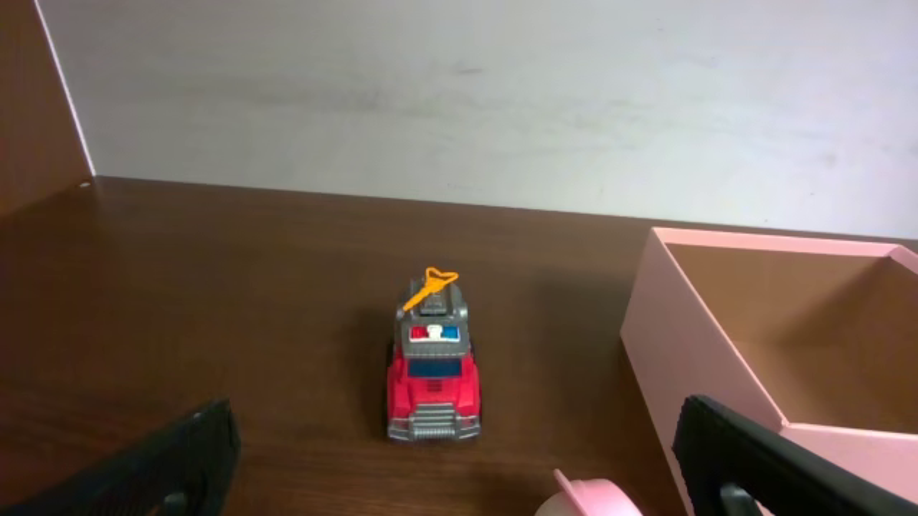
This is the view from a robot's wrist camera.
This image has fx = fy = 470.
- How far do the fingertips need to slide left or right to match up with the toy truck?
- 1.7 cm to the left
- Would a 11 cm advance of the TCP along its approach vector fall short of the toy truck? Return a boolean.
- true
